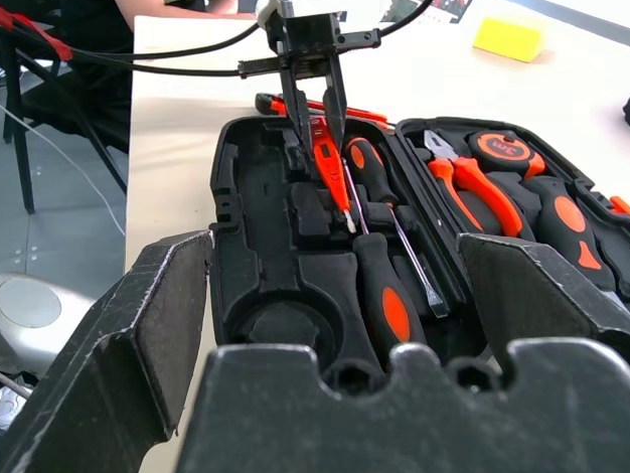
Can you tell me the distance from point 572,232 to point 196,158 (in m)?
0.284

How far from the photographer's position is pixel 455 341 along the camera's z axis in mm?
212

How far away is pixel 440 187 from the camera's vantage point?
0.291 m

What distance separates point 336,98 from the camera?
28.0 centimetres

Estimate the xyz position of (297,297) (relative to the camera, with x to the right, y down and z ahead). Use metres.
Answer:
(-0.009, 0.032, 0.214)

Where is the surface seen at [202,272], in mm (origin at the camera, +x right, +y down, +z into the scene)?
(-27, 8, 95)

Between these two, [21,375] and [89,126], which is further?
[89,126]

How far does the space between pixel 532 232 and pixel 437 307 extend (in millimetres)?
110

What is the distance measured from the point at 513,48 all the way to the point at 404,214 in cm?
53.0

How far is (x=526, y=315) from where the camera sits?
0.242ft

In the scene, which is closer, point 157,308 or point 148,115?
point 157,308

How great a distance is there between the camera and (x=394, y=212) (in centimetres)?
27.6

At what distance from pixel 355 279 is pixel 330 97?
139mm

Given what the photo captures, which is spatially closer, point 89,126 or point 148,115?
point 148,115

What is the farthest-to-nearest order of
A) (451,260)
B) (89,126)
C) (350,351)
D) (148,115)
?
(89,126) > (148,115) > (451,260) > (350,351)

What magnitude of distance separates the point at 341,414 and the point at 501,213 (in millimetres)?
270

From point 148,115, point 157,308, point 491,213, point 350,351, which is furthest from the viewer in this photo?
point 148,115

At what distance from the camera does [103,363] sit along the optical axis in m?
0.056

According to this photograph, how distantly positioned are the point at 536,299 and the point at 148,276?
0.221 ft

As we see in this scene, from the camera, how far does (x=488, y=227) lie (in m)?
0.273

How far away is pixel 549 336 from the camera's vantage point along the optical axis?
67mm

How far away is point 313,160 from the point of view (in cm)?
28.7

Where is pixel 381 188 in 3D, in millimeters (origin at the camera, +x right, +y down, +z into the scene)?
(48, -34, 285)
